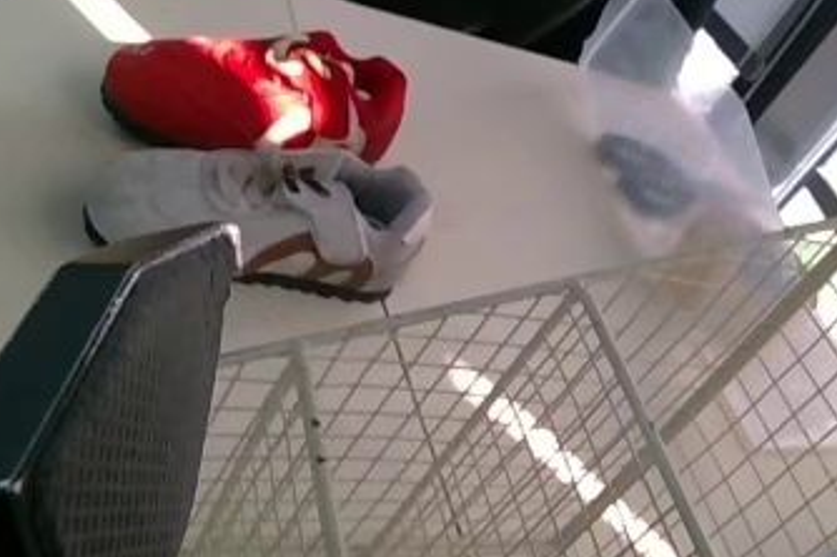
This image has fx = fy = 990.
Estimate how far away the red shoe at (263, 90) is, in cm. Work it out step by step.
Real span ≈ 17.0 cm
Edges: (103, 79), (403, 101)
Span in the image = √((403 − 103)² + (101 − 79)²) = 301 px
Depth = focal length × real span ÷ span in the image = 990 × 17.0 ÷ 301 = 55.9 cm
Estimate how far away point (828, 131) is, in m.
1.282
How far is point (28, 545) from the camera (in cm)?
6.0
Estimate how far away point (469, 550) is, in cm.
42.9
